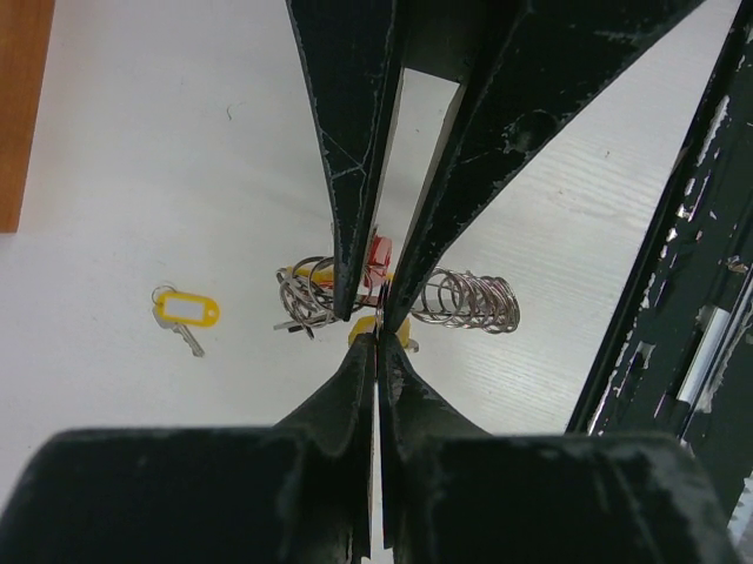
the yellow-tagged key at column 177, row 306 depth estimate = 345 mm
the yellow-tagged key at column 177, row 306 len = 51 mm
true width of the yellow-tagged key at column 177, row 306 = 22 mm
